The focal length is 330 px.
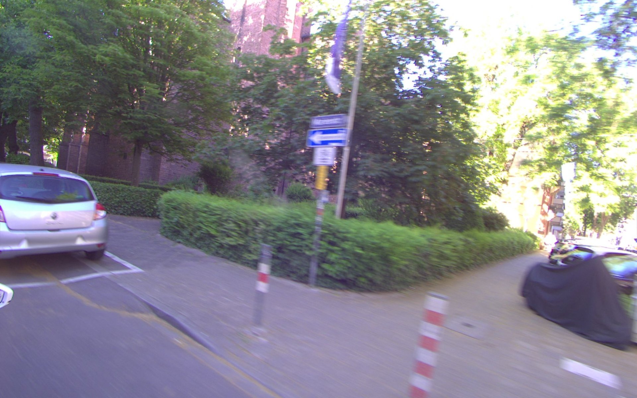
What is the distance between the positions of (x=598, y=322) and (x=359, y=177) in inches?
249

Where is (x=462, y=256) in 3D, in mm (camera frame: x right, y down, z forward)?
(4360, 1415, 9993)

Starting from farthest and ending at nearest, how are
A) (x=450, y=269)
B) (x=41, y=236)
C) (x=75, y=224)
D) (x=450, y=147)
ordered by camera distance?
(x=450, y=147) > (x=450, y=269) > (x=75, y=224) > (x=41, y=236)

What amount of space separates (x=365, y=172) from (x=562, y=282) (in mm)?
4457

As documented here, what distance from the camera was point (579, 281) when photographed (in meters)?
5.65

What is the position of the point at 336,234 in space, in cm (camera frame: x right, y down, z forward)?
(28, 45, 573)

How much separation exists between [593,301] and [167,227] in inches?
357

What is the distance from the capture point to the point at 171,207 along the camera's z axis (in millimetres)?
8429

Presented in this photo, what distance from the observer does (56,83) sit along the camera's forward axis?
42.7 feet

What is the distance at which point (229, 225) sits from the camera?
6.92 m

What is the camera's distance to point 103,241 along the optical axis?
17.9 ft

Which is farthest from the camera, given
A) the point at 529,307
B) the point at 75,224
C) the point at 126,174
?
the point at 126,174

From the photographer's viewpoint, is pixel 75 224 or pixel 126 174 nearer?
pixel 75 224

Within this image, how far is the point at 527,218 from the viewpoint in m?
36.0

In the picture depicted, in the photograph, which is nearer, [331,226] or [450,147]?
[331,226]

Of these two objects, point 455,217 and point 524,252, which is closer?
point 455,217

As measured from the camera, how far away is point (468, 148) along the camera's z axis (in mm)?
9615

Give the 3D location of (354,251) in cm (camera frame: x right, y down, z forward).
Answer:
(58, 70, 555)

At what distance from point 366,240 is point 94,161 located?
33.6 m

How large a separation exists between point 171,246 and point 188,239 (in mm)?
491

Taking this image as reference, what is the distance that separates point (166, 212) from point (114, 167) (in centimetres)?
2609

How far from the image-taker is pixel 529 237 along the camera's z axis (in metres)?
25.7

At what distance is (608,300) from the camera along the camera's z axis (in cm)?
526
